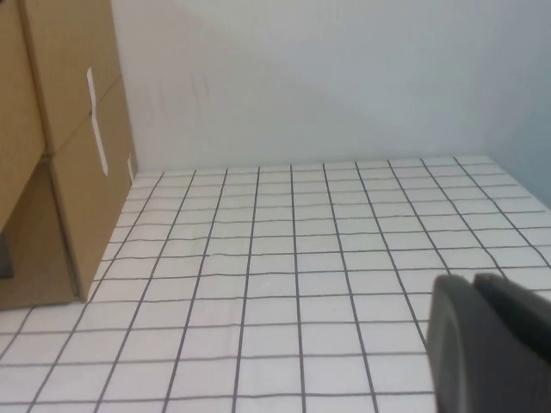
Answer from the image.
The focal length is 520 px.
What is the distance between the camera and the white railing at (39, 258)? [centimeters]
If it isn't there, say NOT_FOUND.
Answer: NOT_FOUND
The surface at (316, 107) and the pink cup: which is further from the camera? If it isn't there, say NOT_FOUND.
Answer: NOT_FOUND
Where in the image do you see the box, and how far from the camera (in centimeters)? If it isn't there, say NOT_FOUND.
Answer: (60, 155), 43.9 cm
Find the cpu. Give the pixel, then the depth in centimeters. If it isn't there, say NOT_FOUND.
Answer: NOT_FOUND
